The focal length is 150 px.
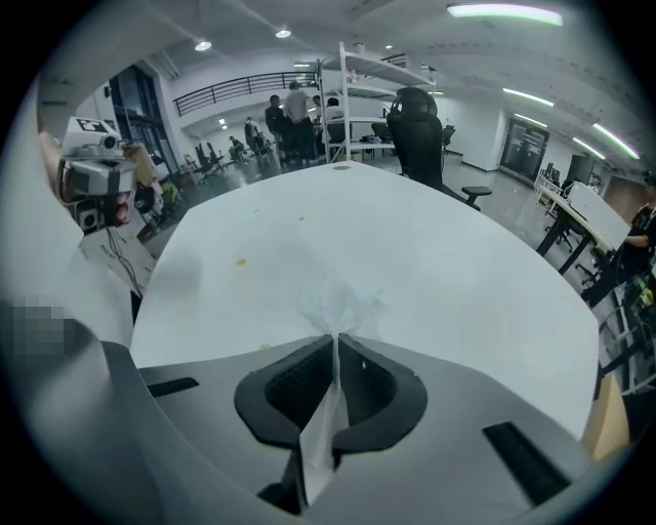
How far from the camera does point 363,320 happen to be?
0.12 m

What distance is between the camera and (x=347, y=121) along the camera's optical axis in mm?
1496

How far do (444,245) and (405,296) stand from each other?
0.10 m

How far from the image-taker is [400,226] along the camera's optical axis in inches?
8.24

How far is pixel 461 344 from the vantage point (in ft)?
0.32

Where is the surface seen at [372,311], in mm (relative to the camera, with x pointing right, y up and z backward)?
(33, -43, -129)

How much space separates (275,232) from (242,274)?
83 millimetres

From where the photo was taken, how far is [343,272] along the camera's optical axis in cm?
15.9

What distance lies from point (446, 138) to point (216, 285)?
6.79 meters

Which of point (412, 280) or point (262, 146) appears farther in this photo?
point (262, 146)

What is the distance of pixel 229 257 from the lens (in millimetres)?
190

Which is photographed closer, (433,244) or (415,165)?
(433,244)

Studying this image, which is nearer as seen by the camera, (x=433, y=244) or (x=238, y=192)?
(x=433, y=244)

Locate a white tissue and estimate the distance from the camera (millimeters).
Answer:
(340, 299), 135 millimeters

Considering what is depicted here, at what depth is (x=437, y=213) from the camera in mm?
230

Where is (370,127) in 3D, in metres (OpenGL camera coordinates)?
(0.737, 2.801, -2.599)

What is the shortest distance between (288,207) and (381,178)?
0.804 ft

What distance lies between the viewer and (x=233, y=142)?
2669mm
